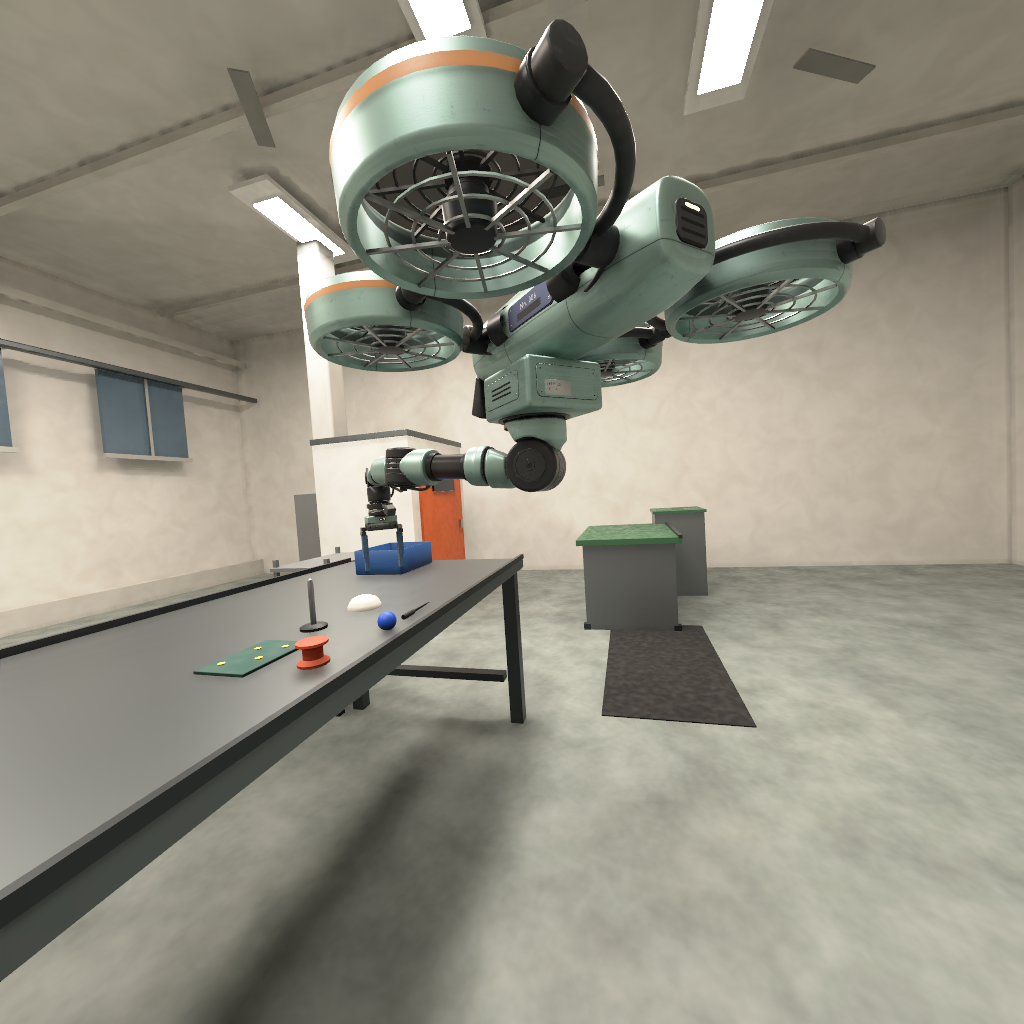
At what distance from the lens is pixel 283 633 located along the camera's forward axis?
3.949ft

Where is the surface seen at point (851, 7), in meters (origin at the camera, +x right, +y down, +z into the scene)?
(2.328, -3.459, 2.881)

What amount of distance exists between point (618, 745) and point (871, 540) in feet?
17.789

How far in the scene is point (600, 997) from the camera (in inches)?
39.98

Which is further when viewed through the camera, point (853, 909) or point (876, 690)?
point (876, 690)

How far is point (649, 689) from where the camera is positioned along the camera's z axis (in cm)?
250.7

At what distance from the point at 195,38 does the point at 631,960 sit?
207.11 inches

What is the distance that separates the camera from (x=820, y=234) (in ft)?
1.616

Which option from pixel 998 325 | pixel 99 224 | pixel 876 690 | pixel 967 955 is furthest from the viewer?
pixel 998 325

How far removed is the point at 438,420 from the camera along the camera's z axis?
271.41 inches

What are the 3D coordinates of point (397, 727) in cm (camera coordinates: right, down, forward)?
(-62.2, 117.0, 228.1)

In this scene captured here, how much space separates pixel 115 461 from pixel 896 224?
1075.8cm

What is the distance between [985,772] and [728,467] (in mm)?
4592

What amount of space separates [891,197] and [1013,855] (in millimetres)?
6635

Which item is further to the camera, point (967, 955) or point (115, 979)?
point (115, 979)

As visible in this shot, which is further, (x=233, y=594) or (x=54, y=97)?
(x=54, y=97)

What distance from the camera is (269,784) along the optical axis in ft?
6.160

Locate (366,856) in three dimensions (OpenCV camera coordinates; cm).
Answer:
(-50.7, 120.0, 146.3)

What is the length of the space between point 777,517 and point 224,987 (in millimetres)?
6431

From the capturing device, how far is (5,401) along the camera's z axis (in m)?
4.746

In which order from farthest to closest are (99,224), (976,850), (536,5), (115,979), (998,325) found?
(998,325)
(99,224)
(536,5)
(976,850)
(115,979)

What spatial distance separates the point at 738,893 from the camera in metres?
1.248

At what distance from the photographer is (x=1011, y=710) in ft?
6.814
